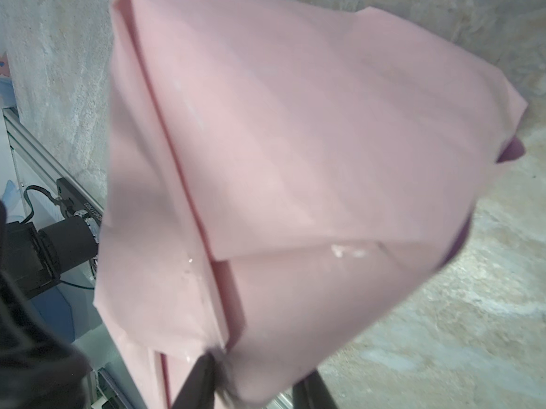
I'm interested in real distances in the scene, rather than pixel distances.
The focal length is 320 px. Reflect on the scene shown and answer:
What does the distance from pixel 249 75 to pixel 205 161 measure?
0.70 inches

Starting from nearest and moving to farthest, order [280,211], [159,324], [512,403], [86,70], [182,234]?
1. [280,211]
2. [182,234]
3. [159,324]
4. [512,403]
5. [86,70]

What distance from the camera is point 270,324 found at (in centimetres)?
7.0

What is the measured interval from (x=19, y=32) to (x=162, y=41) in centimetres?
49.4

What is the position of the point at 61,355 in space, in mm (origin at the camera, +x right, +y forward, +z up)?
(-43, 63, -29)

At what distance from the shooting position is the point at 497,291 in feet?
0.547

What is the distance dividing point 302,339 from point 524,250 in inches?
5.52

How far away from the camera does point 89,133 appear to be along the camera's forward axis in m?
0.369

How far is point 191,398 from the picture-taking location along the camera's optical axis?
7.5 centimetres

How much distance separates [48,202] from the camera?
0.505 m

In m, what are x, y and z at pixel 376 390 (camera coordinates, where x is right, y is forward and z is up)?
(0.074, 0.237, -0.125)

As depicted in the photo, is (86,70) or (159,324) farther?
(86,70)

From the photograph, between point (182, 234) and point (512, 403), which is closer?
point (182, 234)

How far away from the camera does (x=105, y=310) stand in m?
0.124

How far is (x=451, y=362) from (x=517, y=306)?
5.3 cm

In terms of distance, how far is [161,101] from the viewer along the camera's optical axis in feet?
0.210

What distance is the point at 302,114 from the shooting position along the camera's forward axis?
2.06 inches

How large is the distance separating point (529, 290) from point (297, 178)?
0.164 meters

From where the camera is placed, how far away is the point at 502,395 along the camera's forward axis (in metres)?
0.184

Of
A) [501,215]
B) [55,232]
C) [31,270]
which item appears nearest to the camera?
[501,215]

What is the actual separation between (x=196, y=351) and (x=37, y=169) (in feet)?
1.917

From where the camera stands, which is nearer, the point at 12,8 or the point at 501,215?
the point at 501,215

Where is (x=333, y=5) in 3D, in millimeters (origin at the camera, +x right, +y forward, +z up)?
(31, 162, 97)
